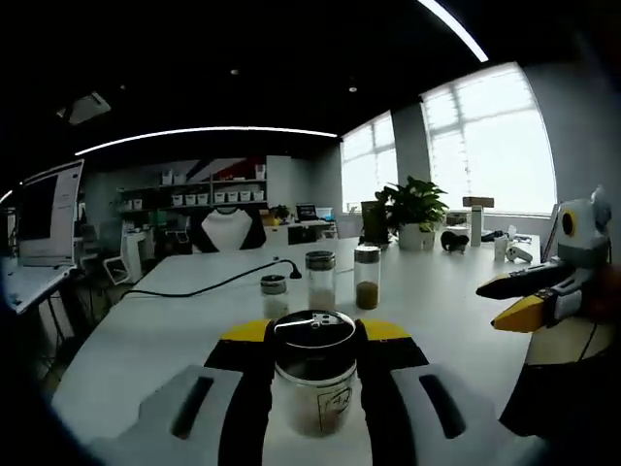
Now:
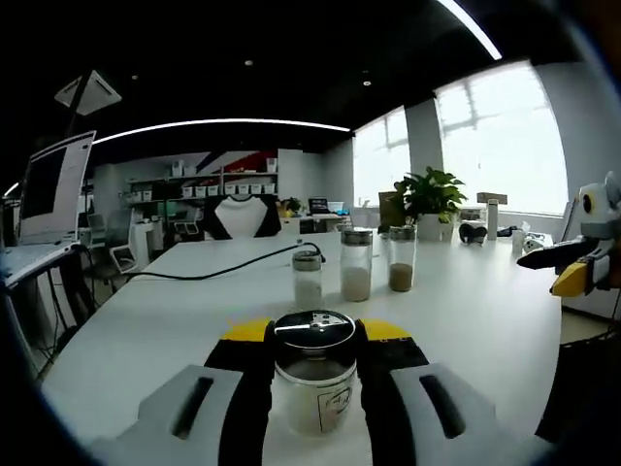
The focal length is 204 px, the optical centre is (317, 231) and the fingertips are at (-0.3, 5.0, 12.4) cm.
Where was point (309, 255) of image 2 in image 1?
[274, 279]
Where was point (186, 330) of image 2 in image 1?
[176, 344]
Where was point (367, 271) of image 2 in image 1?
[331, 292]
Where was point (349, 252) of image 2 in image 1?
[315, 275]
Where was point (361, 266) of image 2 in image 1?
[326, 288]
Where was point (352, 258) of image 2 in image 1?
[318, 281]
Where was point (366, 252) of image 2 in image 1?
[330, 275]
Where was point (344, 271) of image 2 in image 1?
[311, 292]
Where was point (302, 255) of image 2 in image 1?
[268, 280]
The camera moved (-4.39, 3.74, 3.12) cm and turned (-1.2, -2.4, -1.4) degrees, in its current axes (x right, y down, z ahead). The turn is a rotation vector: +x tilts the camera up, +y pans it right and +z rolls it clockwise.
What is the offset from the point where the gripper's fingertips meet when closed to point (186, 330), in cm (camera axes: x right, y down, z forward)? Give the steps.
Match in image 1: (176, 344)
Lens distortion: too large to triangulate
Depth by eye ≈ 21.4 cm
Right of the camera ≈ -18.0 cm
Down from the camera ≈ 13.7 cm
Offset = (right, down, depth) - fingertips = (-18.0, 13.7, 21.4) - (-0.3, 5.0, 12.4) = (-17.7, 8.7, 9.0) cm
Would the fingertips close on that exact spot? no
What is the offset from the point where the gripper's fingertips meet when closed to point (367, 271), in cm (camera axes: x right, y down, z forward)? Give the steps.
Match in image 1: (331, 292)
Lens distortion: small
With the camera's turn undone = (331, 292) rotated by (1.2, 2.4, 1.4) degrees = (338, 288)
Parallax in x = 338 - 367 = -29 px
Pixels from centre = 338 - 317 = 21 px
Depth = (focal length * move right - pixels from centre * move ahead) / parallax = (204 * (-4.39) - 21 * 3.12) / (-29) = (-895.56 - 65.52) / (-29) = -961.08 / (-29) = 33.1 cm
Right of the camera ≈ 8.4 cm
Down from the camera ≈ 6.8 cm
Offset = (right, down, depth) - fingertips = (8.4, 6.8, 33.1) - (-0.3, 5.0, 12.4) = (8.7, 1.8, 20.7) cm
Would the fingertips close on that exact spot? no
